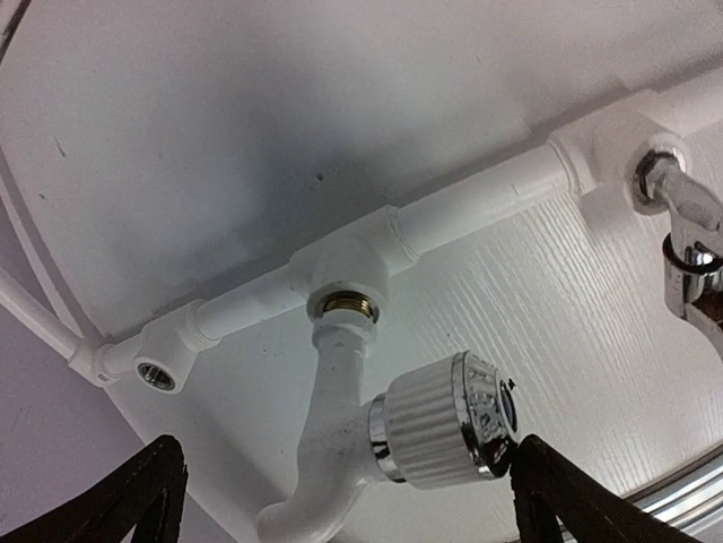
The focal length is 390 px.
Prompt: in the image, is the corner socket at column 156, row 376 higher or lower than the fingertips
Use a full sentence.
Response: The corner socket at column 156, row 376 is higher in the image.

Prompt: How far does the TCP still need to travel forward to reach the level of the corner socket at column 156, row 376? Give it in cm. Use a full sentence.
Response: The approach depth from the fingertips to the corner socket at column 156, row 376 is about 11.0 cm.

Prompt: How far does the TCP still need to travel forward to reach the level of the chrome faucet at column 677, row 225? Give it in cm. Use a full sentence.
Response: The approach depth from the fingertips to the chrome faucet at column 677, row 225 is about 3.7 cm.

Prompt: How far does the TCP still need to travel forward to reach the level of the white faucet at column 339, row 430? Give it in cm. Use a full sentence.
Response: The approach depth from the fingertips to the white faucet at column 339, row 430 is about 1.4 cm.

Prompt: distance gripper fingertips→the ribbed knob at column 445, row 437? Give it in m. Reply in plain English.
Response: Straight-line range from the fingertips to the ribbed knob at column 445, row 437: 0.026 m.

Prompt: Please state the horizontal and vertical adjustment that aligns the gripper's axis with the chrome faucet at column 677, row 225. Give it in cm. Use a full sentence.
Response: Aligning the claw with the chrome faucet at column 677, row 225 in the gripper's frame takes 11.6 cm to the right and 5.5 cm up.

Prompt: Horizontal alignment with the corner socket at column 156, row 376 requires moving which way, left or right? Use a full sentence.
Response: Relative to the gripper, the corner socket at column 156, row 376 is on the left.

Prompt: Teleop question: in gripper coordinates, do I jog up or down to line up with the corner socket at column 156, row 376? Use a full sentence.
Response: To aim directly at the corner socket at column 156, row 376, the end effector must shift, in its own frame, down.

